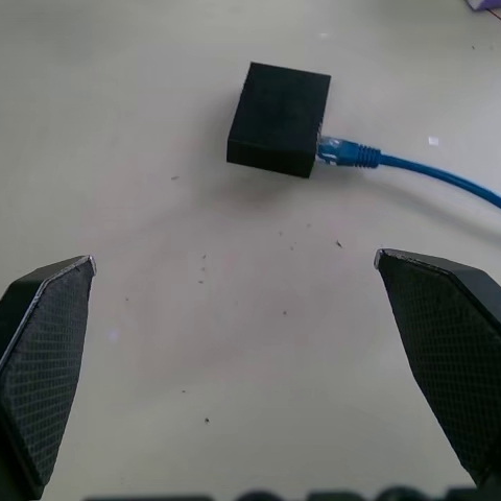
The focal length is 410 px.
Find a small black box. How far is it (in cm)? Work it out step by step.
Pixel: (275, 133)
Opposite edges: (237, 110), (320, 127)
Size in pixels = sqrt((320 - 237)^2 + (127 - 110)^2) = 85 px
Physical size: about 4.3 cm
Distance = focal length * physical size / size in pixels = 410 * 4.3 / 85 = 20.7 cm
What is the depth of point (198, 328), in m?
0.184
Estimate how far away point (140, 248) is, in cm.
20.1
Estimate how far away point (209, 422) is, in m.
0.165
